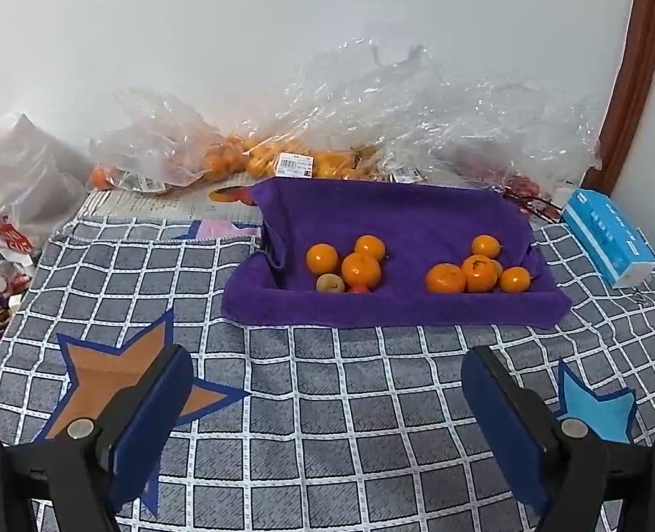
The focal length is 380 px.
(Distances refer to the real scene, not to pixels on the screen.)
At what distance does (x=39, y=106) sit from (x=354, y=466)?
2.404ft

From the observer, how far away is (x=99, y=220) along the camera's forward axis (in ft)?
1.44

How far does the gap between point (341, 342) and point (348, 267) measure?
79 millimetres

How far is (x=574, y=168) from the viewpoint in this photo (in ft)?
1.89

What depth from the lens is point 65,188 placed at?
527 mm

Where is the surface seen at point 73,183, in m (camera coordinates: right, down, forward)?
(-0.438, -0.137, 0.543)

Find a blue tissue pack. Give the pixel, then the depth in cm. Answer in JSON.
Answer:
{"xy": [611, 237], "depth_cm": 42.3}

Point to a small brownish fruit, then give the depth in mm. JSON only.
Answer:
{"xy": [330, 283], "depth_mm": 374}

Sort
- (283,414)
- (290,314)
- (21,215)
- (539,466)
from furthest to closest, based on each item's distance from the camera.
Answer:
(21,215)
(290,314)
(283,414)
(539,466)

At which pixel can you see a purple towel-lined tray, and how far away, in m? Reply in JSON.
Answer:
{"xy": [396, 306], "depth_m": 0.357}

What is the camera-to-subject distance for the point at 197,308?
0.36 m

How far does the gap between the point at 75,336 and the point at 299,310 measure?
0.748 feet

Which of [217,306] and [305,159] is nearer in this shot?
[217,306]

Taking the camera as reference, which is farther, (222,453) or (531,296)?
(531,296)

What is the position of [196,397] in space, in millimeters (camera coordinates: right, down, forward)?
(-109, 111, 296)

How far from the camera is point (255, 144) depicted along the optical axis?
0.54 meters

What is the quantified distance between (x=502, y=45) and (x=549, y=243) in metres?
0.34

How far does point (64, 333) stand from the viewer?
315mm

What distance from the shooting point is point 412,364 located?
0.34m

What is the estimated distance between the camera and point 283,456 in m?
0.26
